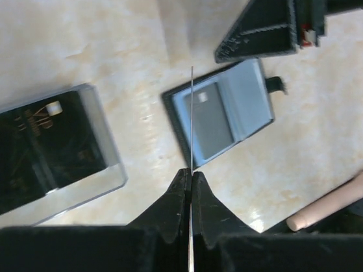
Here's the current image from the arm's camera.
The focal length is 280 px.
farther object (the credit card at [211, 119] | the spot at pixel [95, 151]): credit card at [211, 119]
the spot at pixel [306, 192] minus the spot at pixel [222, 93] depth (cm): 12.7
the spot at pixel [52, 49] distance from lens (cm): 26.7
sensor-to-spot at pixel [148, 185] distance (cm): 33.3
depth reading for the spot at pixel [176, 60] (cm): 32.9
the spot at pixel [5, 101] camera range (cm): 25.4
